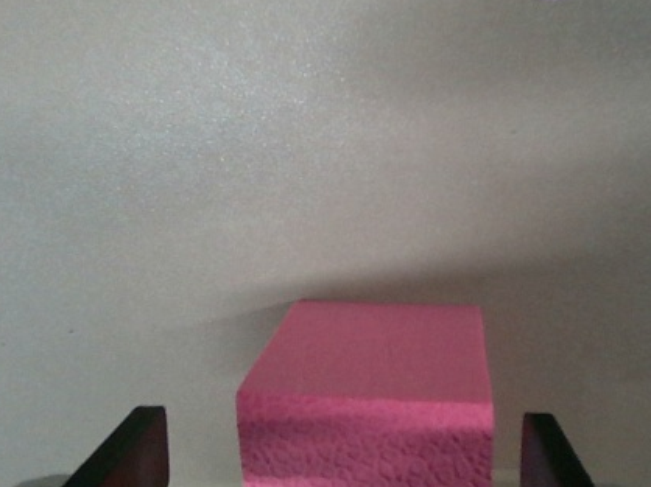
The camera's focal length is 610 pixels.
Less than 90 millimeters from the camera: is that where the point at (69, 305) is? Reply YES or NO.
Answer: NO.
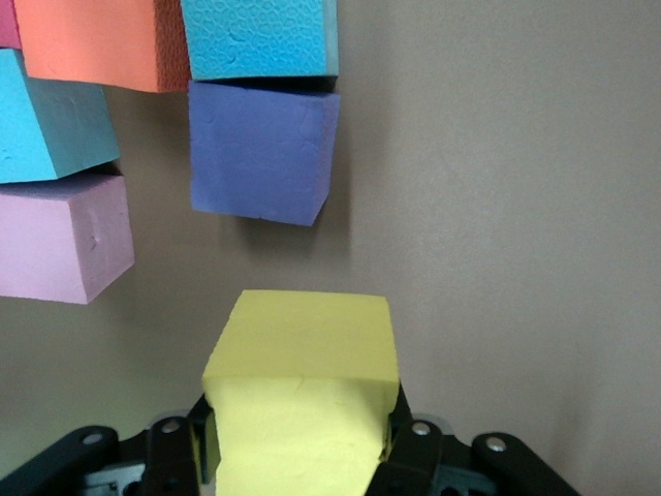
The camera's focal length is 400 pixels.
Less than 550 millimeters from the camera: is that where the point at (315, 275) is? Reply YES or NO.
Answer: YES.
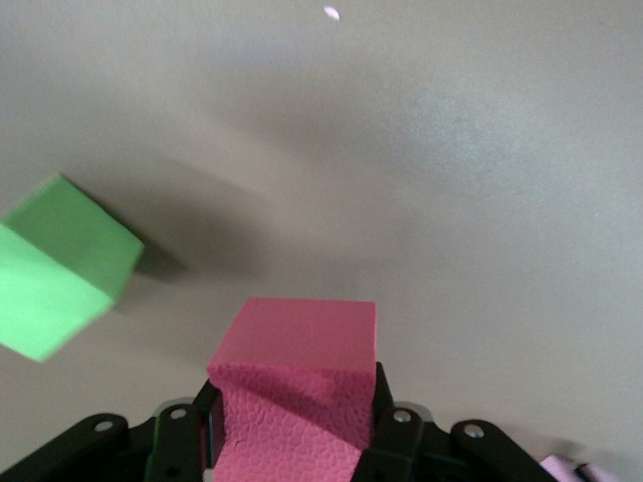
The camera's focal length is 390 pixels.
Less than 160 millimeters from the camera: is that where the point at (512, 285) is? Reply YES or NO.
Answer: NO.
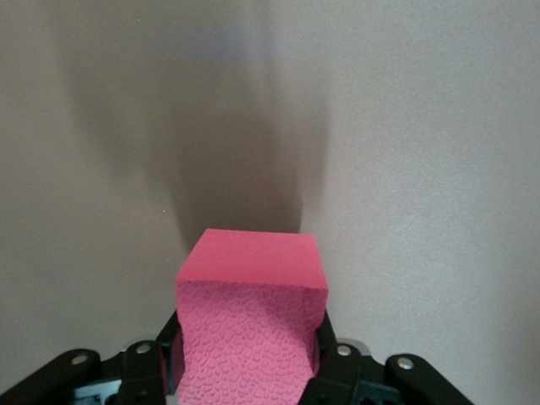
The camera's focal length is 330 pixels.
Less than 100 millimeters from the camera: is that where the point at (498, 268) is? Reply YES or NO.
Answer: NO.
